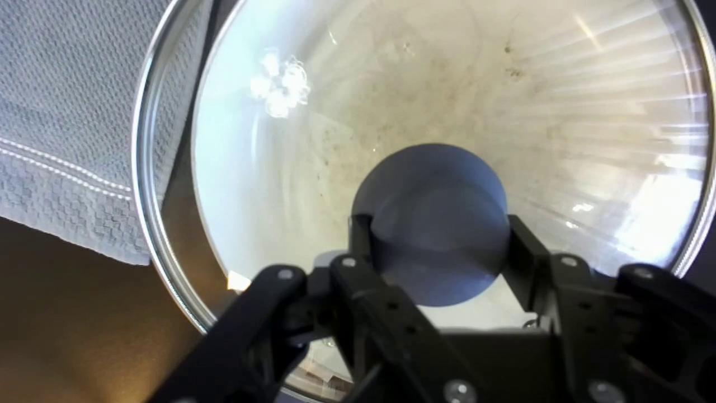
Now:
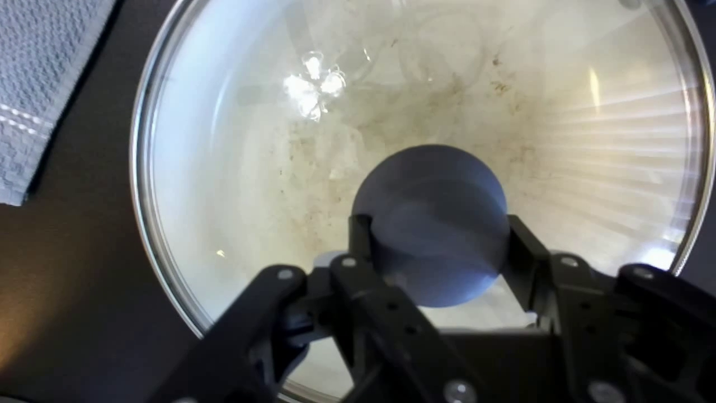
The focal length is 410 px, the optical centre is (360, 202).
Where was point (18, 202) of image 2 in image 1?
[146, 262]
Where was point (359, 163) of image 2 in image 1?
hidden
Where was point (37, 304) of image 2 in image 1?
[171, 343]
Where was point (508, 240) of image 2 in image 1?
on the gripper
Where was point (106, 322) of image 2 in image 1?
hidden
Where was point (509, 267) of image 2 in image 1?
on the gripper
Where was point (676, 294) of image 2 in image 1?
on the gripper
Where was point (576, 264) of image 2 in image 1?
on the gripper
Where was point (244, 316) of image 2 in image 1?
on the gripper
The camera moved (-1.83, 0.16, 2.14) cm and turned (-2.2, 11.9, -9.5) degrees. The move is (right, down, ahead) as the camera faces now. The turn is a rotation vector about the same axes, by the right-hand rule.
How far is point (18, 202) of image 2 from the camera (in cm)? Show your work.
Match in image 1: (146, 262)
Lens distortion: small
Corrected for the turn = (146, 262) rotated by (2.2, -11.9, 9.5) degrees = (17, 205)
Parallax in y = 205 - 202 = 3 px, too small to triangulate
Depth ≈ 26.4 cm
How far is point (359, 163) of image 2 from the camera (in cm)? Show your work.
Match in image 1: hidden, so can't triangulate
Depth ≈ 25.8 cm
